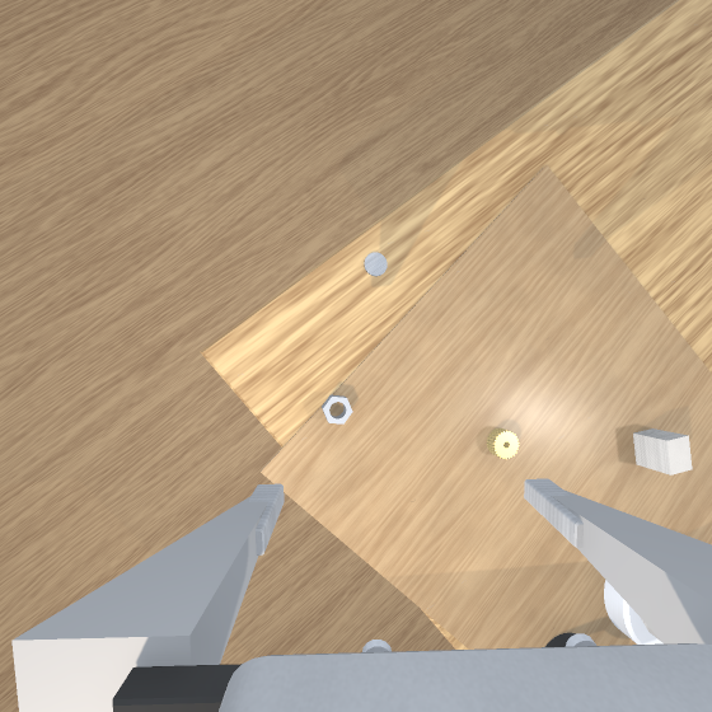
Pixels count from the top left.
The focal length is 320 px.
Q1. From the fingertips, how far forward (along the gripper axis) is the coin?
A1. 13.0cm

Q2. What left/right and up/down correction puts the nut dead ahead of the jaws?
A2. 2.7cm to the left, 0.1cm up

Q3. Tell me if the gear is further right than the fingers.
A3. yes

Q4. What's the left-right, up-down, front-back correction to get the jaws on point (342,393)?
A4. 2.7cm to the left, 1.6cm up, 11.8cm forward

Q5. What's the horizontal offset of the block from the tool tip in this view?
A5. 24.9cm to the right

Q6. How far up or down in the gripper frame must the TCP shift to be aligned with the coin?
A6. 11.5cm up

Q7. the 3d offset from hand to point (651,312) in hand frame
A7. 26.5cm to the right, 8.1cm up, 18.0cm forward

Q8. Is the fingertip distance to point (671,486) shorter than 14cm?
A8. no

